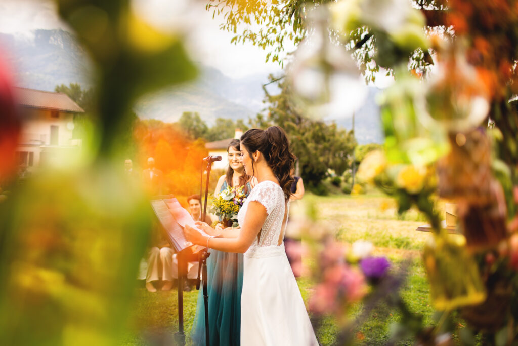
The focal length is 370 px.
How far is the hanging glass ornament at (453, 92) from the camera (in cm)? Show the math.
Edges: (458, 53), (458, 132)
Real span across the view ~ 13.8 cm
Apparent span = 132 - 53 = 79 px
Depth = focal length * real span / apparent span = 370 * 13.8 / 79 = 64.6 cm
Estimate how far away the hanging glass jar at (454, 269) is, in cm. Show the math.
Edges: (442, 229), (459, 307)
Real span across the view ~ 15.4 cm
Apparent span = sqrt((459 - 442)**2 + (307 - 229)**2) = 80 px
Depth = focal length * real span / apparent span = 370 * 15.4 / 80 = 71.2 cm
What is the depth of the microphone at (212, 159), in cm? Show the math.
Edges: (203, 159), (221, 158)
Real span across the view ~ 16.1 cm
Apparent span = sqrt((221 - 203)**2 + (159 - 158)**2) = 18 px
Depth = focal length * real span / apparent span = 370 * 16.1 / 18 = 330.9 cm
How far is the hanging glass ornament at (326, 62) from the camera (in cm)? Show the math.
Edges: (306, 10), (356, 110)
Real span across the view ~ 24.0 cm
Apparent span = sqrt((356 - 306)**2 + (110 - 10)**2) = 112 px
Depth = focal length * real span / apparent span = 370 * 24.0 / 112 = 79.3 cm
